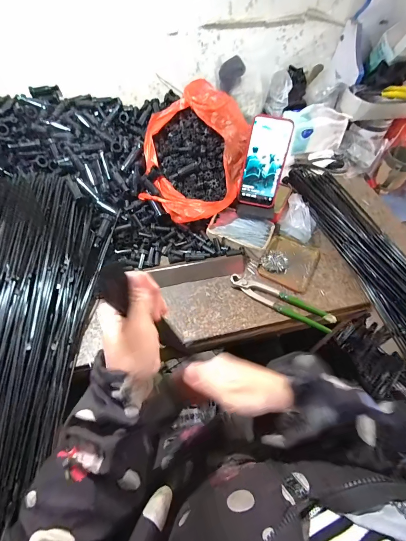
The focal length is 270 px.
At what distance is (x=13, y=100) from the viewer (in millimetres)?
652

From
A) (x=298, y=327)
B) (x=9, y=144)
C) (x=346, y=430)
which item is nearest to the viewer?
(x=346, y=430)

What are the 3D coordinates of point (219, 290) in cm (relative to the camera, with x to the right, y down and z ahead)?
(3.2, 3.9, 53.1)

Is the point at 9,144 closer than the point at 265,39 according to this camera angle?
Yes

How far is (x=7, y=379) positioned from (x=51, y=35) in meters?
0.700

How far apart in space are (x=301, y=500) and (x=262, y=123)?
1.801 feet

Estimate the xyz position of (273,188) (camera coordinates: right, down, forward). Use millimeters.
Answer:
(144, -168, 562)

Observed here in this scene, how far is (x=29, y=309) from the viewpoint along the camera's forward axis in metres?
0.438

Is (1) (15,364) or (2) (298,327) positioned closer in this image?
(1) (15,364)

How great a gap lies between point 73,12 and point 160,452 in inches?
34.43

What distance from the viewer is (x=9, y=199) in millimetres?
510

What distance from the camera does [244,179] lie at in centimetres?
56.6

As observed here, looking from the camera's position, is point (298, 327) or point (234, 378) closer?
point (234, 378)

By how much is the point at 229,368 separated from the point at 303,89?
79.9 centimetres

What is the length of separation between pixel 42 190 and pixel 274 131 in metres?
0.462

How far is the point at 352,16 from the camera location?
719 millimetres

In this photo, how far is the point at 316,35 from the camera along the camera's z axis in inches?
28.93

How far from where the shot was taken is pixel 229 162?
566 millimetres

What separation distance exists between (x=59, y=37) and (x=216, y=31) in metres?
0.365

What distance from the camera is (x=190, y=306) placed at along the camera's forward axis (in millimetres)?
510

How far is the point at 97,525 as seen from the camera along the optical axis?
0.770 feet

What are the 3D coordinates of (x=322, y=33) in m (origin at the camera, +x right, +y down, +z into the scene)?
(0.320, -0.635, 0.734)

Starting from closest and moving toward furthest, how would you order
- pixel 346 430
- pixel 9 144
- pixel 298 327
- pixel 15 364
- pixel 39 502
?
pixel 39 502, pixel 346 430, pixel 15 364, pixel 298 327, pixel 9 144
